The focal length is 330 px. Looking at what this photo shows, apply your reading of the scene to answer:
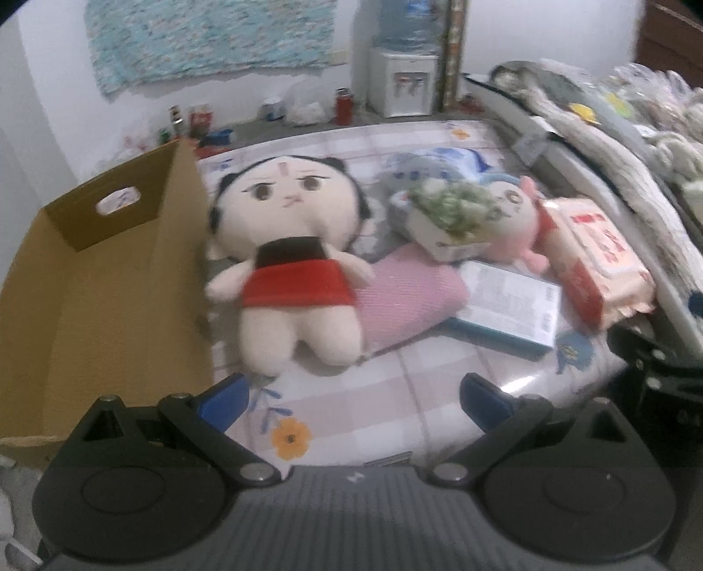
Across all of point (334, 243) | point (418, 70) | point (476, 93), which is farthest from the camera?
point (418, 70)

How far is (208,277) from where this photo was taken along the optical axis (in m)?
0.35

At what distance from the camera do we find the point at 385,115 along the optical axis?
154.3 cm

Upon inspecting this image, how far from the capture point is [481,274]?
1.015 feet

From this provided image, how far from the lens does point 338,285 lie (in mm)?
274

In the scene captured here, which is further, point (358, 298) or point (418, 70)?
point (418, 70)

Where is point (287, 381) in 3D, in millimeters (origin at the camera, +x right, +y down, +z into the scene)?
(-59, 73, 284)

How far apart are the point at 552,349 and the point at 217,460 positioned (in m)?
0.32

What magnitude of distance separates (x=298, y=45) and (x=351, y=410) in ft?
5.75

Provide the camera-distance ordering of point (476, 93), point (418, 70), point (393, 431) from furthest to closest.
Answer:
point (418, 70), point (476, 93), point (393, 431)

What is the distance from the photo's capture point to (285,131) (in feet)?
4.79

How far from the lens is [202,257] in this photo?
350 mm

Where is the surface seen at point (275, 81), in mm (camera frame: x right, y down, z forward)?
(-417, -1166, 1436)

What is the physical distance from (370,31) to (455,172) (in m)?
1.59

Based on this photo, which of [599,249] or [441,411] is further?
[599,249]

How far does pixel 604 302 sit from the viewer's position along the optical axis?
270 mm

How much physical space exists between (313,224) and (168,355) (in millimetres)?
161

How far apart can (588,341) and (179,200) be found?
469 mm

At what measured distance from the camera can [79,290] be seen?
0.37 meters

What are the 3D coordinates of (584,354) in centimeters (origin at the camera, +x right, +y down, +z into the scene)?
(24.2, 5.7, 28.0)

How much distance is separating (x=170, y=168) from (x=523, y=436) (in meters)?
0.50

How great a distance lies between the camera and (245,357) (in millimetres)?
264

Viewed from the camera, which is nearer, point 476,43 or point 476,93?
point 476,93
